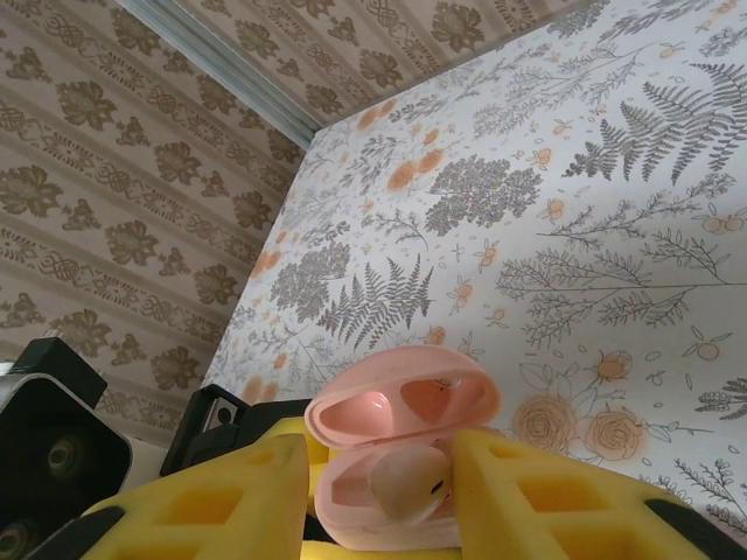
Working rightmost-first in the camera view, which should be grasped before the other, the orange flower at <543, 422> or the earbud at <411, 478>?
A: the orange flower B: the earbud
Answer: A
Would a sideways shift to the camera's left take the gripper away from or toward the orange flower at <543, 422>?
A: away from B: toward
Answer: A
